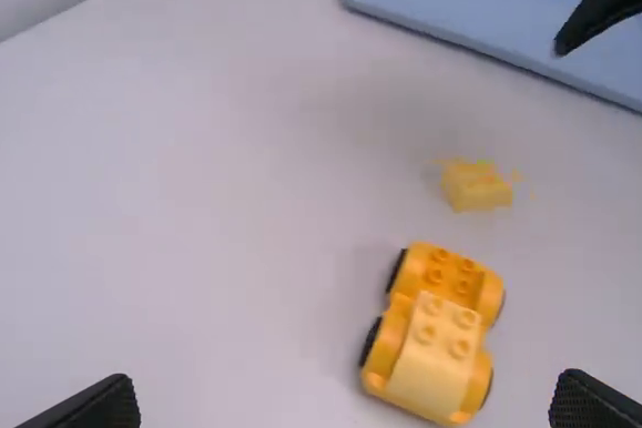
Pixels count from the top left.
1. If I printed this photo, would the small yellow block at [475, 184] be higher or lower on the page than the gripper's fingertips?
higher
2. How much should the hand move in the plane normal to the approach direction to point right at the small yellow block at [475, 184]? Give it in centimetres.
8.9cm to the right; 2.5cm down
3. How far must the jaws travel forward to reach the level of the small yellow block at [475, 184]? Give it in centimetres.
approximately 21.4cm
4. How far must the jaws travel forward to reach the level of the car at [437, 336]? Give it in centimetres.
approximately 8.7cm
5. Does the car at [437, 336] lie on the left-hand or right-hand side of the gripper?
right
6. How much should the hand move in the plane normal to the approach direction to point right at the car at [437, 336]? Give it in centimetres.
4.2cm to the right; 5.3cm down
